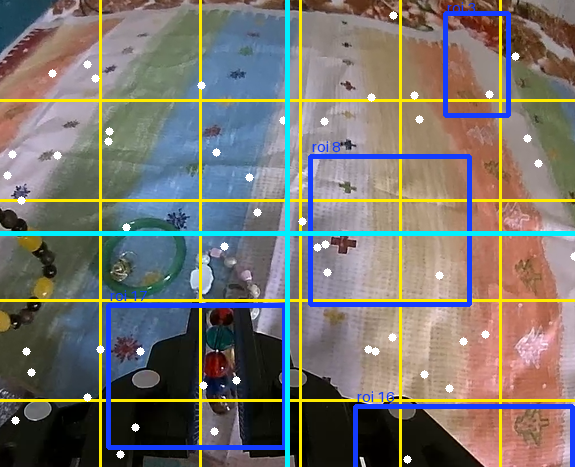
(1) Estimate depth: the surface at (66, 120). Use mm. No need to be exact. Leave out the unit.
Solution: 355
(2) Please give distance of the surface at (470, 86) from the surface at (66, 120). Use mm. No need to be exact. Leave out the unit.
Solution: 570
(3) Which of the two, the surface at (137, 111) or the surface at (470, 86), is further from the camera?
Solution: surface at (470, 86)
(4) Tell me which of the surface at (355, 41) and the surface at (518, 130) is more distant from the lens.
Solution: surface at (355, 41)
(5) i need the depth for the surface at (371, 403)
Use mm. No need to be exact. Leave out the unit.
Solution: 209
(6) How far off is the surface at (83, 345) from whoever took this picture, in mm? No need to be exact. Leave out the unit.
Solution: 216
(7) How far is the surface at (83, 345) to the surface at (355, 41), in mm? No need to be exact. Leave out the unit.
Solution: 533
